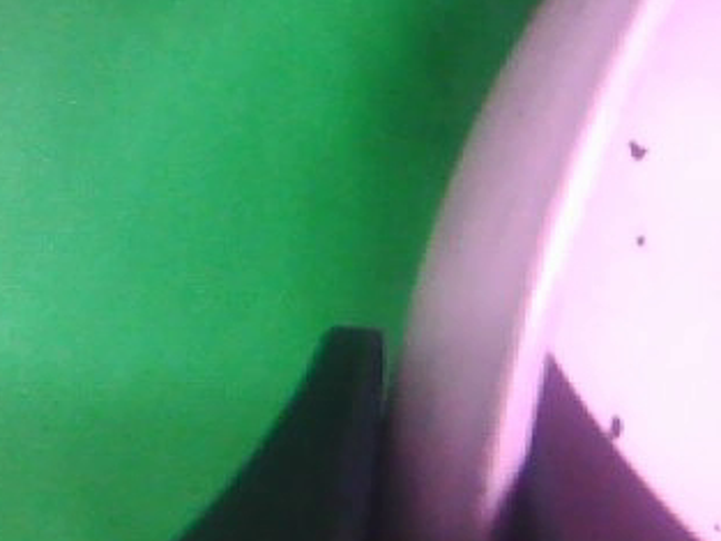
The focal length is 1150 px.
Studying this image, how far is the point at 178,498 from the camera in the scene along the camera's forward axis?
0.20m

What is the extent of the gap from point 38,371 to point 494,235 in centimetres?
11.2

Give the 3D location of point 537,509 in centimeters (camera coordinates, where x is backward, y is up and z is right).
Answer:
(-8.8, -1.8, 1.3)

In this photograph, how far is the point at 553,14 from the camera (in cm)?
10.7

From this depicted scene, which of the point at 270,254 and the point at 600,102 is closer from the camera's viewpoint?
the point at 600,102

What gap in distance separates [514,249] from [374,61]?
127mm

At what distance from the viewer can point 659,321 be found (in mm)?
140

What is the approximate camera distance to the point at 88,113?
7.32 inches

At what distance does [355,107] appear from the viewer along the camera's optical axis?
0.21 meters

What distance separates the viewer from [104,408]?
7.68 inches

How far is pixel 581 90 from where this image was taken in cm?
9.5

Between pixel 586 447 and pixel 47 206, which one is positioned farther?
pixel 47 206

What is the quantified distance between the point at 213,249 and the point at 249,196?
11mm

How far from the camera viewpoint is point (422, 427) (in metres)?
0.10

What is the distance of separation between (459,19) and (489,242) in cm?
13.5

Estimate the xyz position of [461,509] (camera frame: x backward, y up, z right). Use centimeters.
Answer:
(-9.1, -1.8, 0.8)

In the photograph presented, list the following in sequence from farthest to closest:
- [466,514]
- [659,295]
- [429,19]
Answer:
[429,19] → [659,295] → [466,514]

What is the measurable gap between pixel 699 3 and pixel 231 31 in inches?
3.52

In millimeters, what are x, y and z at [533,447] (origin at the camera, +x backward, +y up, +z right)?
(-96, -14, 14)

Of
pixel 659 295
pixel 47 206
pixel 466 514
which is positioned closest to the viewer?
pixel 466 514

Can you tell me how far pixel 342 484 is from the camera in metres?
0.09

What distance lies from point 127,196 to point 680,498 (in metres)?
0.10

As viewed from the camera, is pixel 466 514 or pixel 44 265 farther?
pixel 44 265
